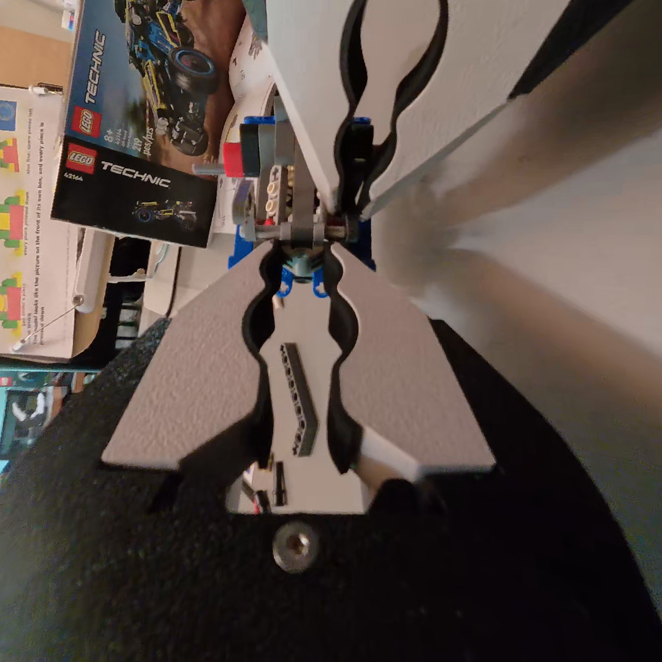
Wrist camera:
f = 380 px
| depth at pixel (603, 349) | 4.5 inches |
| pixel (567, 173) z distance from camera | 4.8 inches |
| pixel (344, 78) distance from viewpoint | 3.4 inches |
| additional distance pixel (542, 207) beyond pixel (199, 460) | 2.4 inches |
